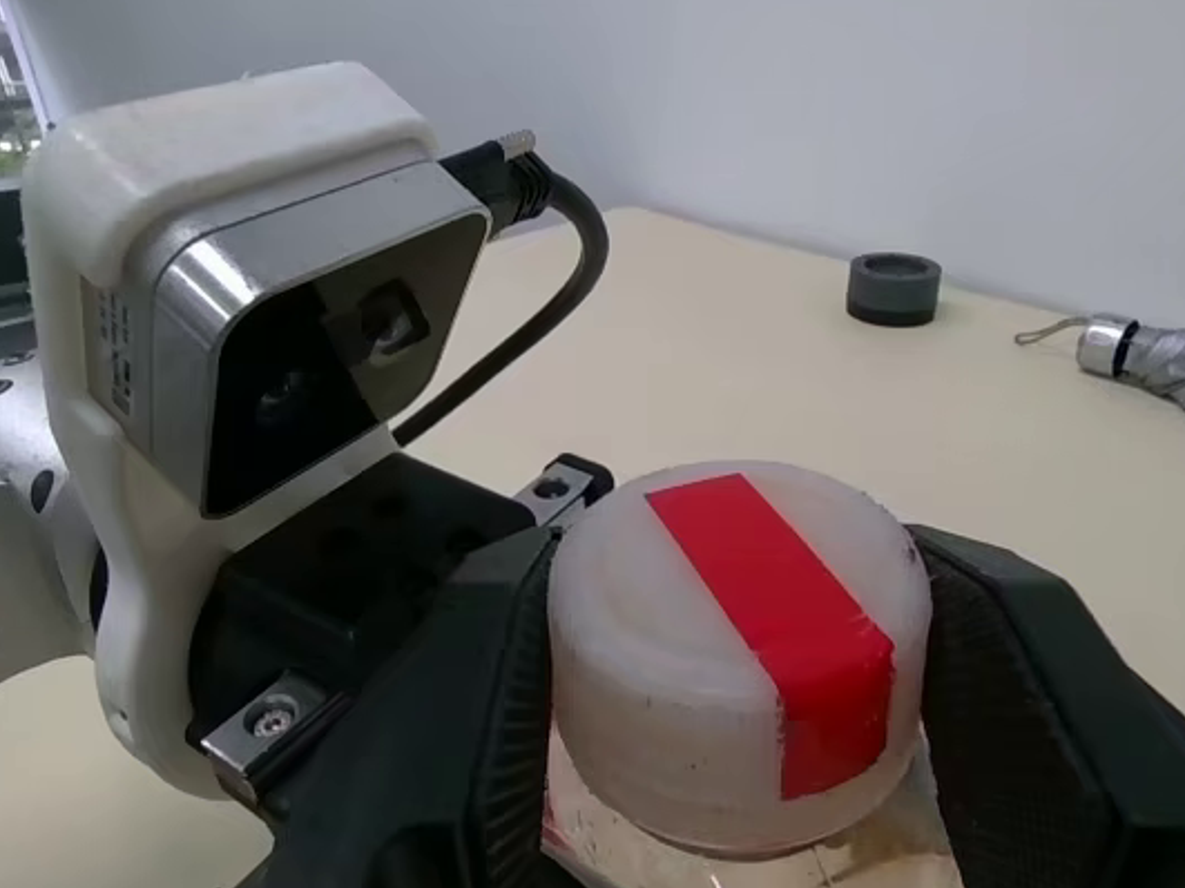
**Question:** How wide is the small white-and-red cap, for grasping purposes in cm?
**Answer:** Around 3.5 cm, I'd say.

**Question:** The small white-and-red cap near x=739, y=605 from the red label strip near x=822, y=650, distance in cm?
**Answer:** Close to 0.9 cm.

